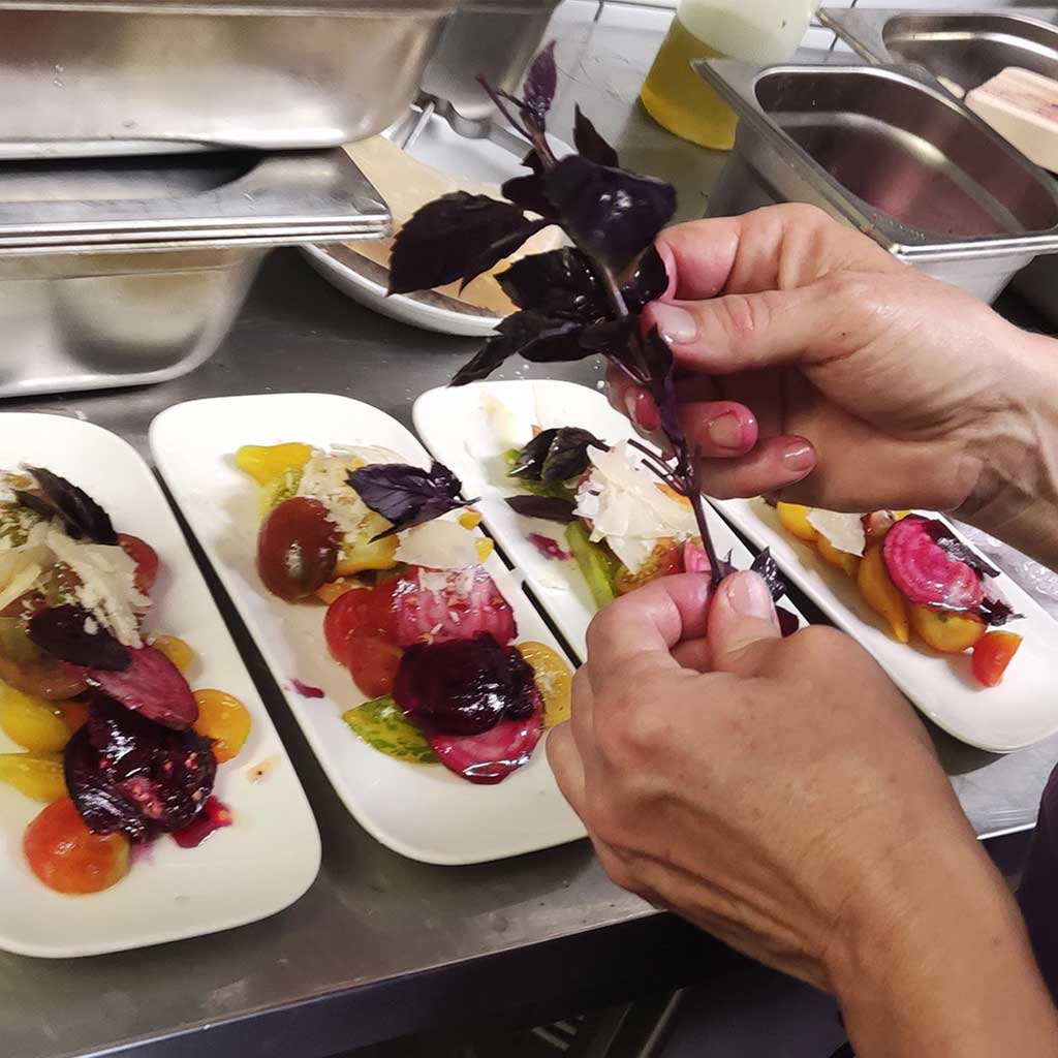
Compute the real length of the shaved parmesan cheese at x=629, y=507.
6.3 centimeters.
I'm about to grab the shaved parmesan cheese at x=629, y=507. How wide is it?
4.3 centimeters.
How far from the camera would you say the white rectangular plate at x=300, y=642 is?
75.6 centimeters.
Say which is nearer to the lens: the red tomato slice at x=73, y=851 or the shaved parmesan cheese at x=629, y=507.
The red tomato slice.
